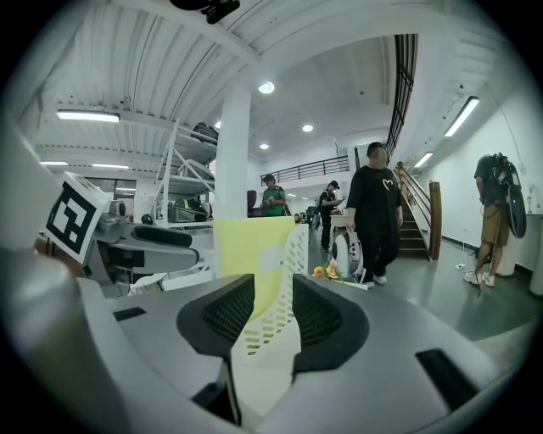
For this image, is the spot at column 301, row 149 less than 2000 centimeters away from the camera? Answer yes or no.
Yes.

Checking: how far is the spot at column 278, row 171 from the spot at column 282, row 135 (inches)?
85.4 inches.

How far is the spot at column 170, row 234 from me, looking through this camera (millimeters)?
156 millimeters.

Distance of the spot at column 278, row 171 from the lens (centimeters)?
777.0 centimeters.

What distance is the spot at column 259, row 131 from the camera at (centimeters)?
615.5 centimeters.

